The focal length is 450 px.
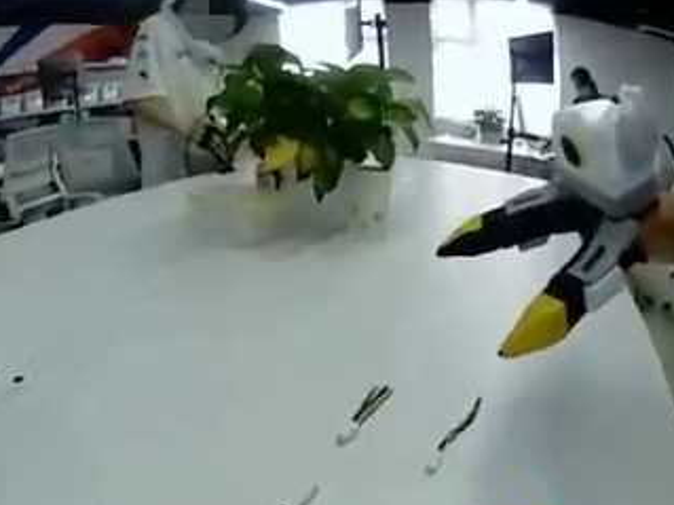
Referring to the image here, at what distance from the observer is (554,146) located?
29.8cm

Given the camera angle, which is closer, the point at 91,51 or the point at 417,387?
the point at 417,387

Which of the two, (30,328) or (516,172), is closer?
(30,328)

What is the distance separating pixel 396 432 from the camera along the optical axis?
0.305m

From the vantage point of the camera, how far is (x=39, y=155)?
223.8 cm

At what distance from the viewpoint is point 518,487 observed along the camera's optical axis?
0.253 metres

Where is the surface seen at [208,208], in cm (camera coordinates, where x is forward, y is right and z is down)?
(72.1, -21.2, -7.6)

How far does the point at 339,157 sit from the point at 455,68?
16.976ft

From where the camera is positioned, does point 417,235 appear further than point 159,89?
No

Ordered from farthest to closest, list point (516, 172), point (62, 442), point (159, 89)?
point (516, 172)
point (159, 89)
point (62, 442)

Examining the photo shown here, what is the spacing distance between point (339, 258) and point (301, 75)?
0.963 feet

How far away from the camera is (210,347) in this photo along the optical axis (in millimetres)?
397

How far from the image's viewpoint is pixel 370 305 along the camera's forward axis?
506 mm

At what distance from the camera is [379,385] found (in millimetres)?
359

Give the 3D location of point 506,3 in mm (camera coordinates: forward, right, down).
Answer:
(4514, 2214, -2992)

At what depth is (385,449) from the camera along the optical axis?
0.287 meters

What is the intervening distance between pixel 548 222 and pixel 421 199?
766 millimetres

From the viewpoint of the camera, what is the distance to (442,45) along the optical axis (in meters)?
5.115

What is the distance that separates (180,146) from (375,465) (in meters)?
1.311

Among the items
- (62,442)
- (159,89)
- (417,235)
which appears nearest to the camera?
(62,442)

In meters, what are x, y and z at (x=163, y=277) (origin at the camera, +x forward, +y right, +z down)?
(0.557, -0.228, 0.031)

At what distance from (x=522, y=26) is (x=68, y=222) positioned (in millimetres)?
5405

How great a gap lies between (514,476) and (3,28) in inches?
268.19
